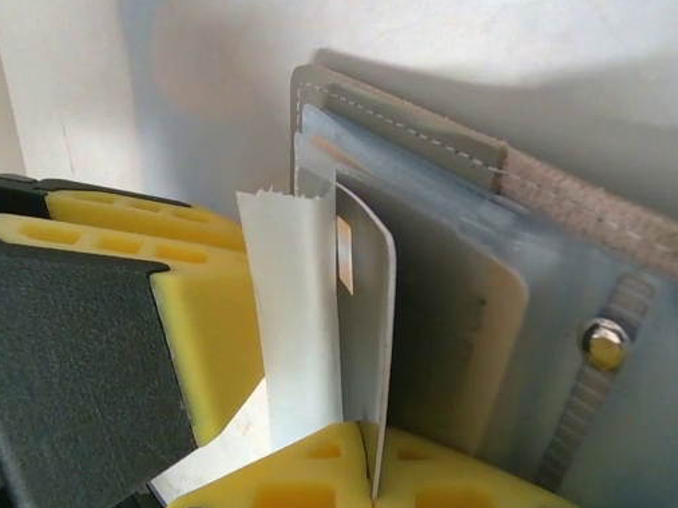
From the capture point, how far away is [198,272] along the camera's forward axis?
98mm

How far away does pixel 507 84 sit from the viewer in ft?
0.249

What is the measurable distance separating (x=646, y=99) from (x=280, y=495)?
0.226 ft

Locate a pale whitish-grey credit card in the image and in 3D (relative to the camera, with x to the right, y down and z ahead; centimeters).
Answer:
[368,318], at (0.5, 1.1, 9.2)

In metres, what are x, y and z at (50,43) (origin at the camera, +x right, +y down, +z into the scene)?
(-0.165, -0.120, 0.310)

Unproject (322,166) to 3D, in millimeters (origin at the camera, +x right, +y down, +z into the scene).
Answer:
(-3, -17, 105)

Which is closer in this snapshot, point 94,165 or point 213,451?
point 213,451

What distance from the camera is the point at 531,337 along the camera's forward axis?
0.242 feet

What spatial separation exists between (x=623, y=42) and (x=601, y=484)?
0.058m

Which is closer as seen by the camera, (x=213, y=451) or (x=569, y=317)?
(x=569, y=317)

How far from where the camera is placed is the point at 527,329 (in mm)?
74

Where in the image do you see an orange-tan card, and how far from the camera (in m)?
[471, 345], 0.084 m

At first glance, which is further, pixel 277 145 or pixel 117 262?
pixel 277 145

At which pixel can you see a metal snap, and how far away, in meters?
(601, 340), 0.065 meters

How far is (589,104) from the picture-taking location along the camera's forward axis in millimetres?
67

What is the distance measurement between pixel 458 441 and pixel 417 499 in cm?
2.5

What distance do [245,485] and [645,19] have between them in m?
0.076

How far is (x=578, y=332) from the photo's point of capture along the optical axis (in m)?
0.067

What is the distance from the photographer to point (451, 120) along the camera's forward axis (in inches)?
3.28

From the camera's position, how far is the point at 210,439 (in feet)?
0.337

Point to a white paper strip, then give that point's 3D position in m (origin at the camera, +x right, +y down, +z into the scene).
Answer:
(288,318), at (-0.010, 0.013, 0.109)
